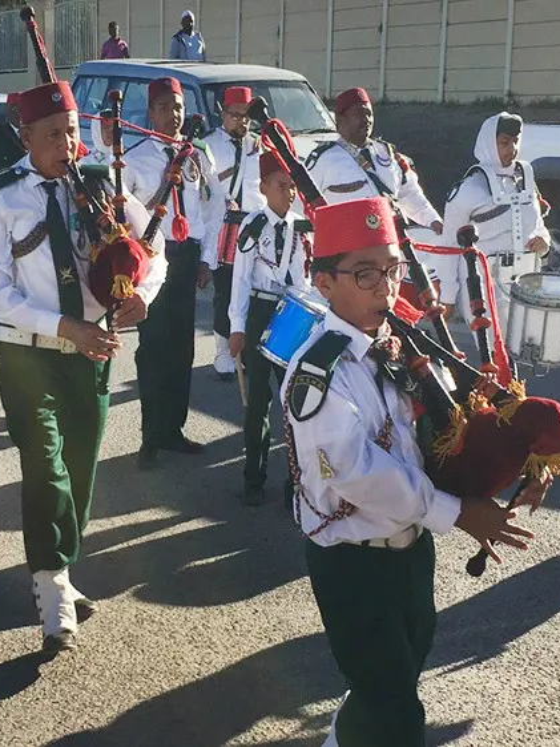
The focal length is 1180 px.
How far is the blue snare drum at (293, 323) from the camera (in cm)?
460.9
